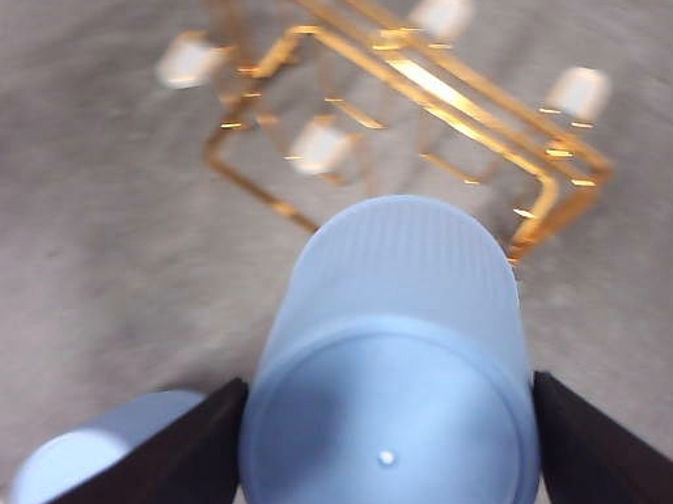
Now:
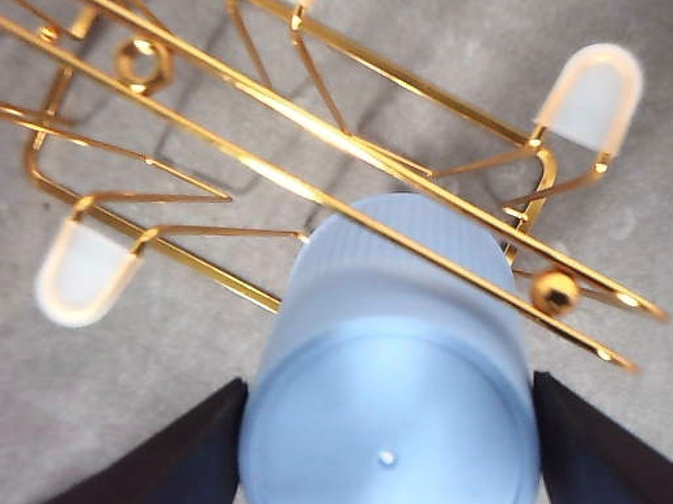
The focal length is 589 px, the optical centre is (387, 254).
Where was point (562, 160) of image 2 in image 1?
[557, 179]
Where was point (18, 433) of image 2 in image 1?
[165, 333]
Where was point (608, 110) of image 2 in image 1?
[584, 95]
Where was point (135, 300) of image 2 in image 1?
[264, 248]
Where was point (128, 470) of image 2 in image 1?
on the gripper
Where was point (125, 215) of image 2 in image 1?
[266, 191]
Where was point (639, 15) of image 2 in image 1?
[611, 101]
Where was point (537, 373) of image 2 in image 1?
on the gripper
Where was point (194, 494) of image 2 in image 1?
on the gripper
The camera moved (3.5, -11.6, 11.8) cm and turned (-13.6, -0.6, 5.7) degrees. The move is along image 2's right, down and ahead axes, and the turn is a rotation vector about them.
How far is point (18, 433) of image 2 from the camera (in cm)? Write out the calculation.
Same point in image 1: (165, 333)
Lens distortion: small
Corrected for the turn = (165, 333) rotated by (13.6, 0.6, -5.7) degrees = (176, 214)
Parallax in y = 214 - 433 = -219 px
Pixels from centre = 214 - 254 = -40 px
Depth = (focal length * move down - pixels from centre * move ahead) / parallax = (589 * (-11.6) - (-40) * 11.8) / (-219) = (-6832.4 - (-472)) / (-219) = -6360.4 / (-219) = 29.0 cm
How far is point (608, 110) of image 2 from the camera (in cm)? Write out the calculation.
Same point in image 1: (584, 95)
Lens distortion: small
Corrected for the turn = (584, 95) rotated by (13.6, 0.6, -5.7) degrees = (586, -92)
Parallax in y = -92 - 110 = -202 px
Pixels from centre = -92 - 254 = -346 px
Depth = (focal length * move down - pixels from centre * move ahead) / parallax = (589 * (-11.6) - (-346) * 11.8) / (-202) = (-6832.4 - (-4082.8)) / (-202) = -2749.6 / (-202) = 13.6 cm
